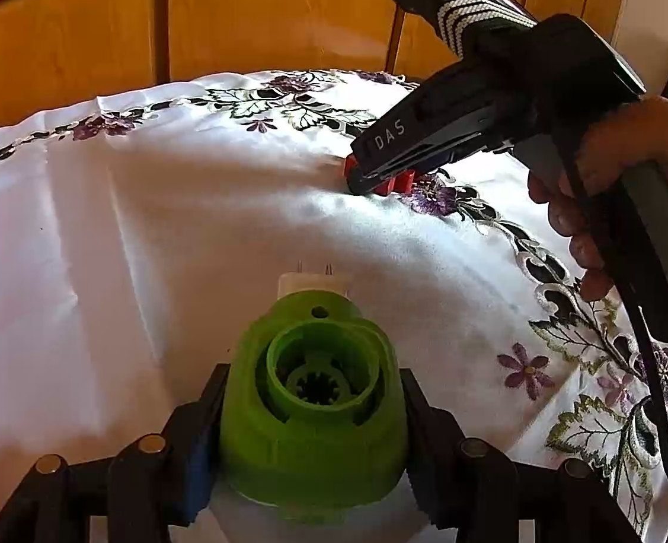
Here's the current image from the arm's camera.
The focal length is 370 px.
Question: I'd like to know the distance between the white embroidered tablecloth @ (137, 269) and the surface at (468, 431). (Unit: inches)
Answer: Looks like 5.9 in.

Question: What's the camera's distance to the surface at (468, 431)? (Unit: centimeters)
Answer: It's 11.4 cm away.

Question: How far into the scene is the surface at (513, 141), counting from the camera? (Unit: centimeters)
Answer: It's 12.5 cm away.

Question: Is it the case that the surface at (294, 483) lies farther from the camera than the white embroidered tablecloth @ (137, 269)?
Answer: no

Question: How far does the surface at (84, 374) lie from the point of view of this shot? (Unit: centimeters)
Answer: 10.3 cm.

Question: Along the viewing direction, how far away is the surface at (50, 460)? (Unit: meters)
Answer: It's about 0.056 m away.

